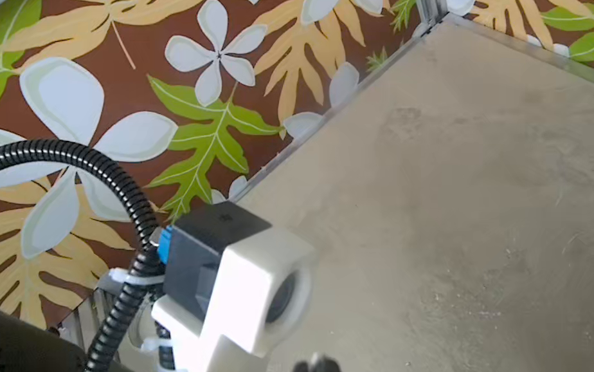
Could you figure out which of the spot at column 449, row 365 and the spot at column 535, row 147 is farther away? The spot at column 535, row 147.
Find the real distance, not the image one, between the spot at column 342, row 46 and the spot at column 375, row 202. (Unit: meters) Roughly 0.283 metres.
camera distance: the spot at column 91, row 123 less than the spot at column 342, row 46? Yes.
What's the distance from my viewpoint to the spot at column 266, row 120 (meters)? Roughly 0.733 metres.
